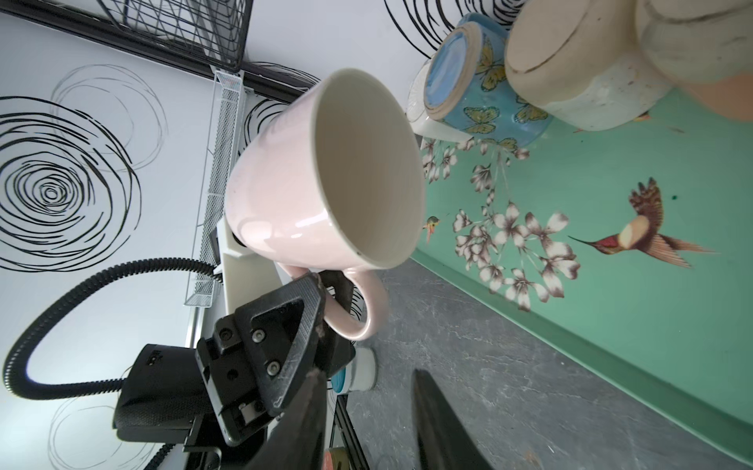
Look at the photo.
Prompt: gripper needs to line up with the blue butterfly mug seen at (471, 98). which way should it move sideways, left or right?
Response: right

Prompt: The gripper should back off from the green flowered tray seen at (649, 319); which way should it move sideways?
Response: left

Prompt: Say whether the blue butterfly mug seen at (471, 98) appears up or down from the green flowered tray seen at (649, 319) in the image.
Response: up

Prompt: Will the fingertips go beyond the blue butterfly mug seen at (471, 98) if the gripper is pushed forward 90mm?
Response: no

